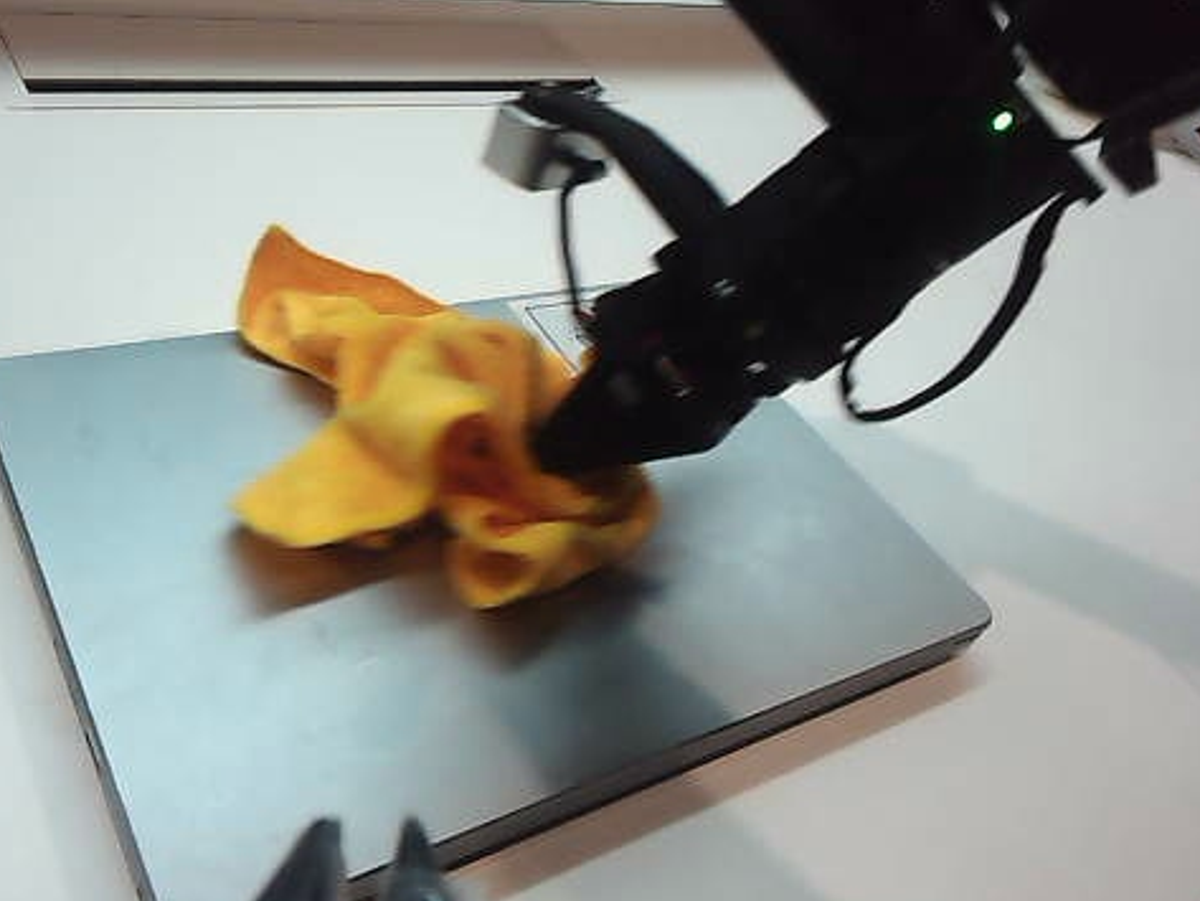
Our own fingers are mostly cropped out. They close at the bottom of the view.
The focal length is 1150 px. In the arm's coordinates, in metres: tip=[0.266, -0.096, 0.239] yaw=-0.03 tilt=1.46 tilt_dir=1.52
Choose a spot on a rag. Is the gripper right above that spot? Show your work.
Rag: pixel (422, 437)
Where the gripper would land: below the image
Gap right in the image ≈ 0.016 m
Gap up in the image ≈ 0.248 m
Image right, in the arm's axes = (cos(yaw), sin(yaw)) = (cos(-0.03), sin(-0.03)) = (1.000, -0.030)
Image up, in the arm's axes = (-sin(yaw), cos(yaw)) = (0.030, 1.000)
Move = gap right × image right + gap up × image up = 0.016 × (1.000, -0.030) + 0.248 × (0.030, 1.000) = (0.023, 0.248) m
Goal = tip + move = (0.266, -0.096) + (0.023, 0.248) = (0.289, 0.152) m
Distance to move = √(0.023² + 0.248²) = 0.249 m
Lined up (within 0.02 m)? 0.249 ≥ 0.02, so no
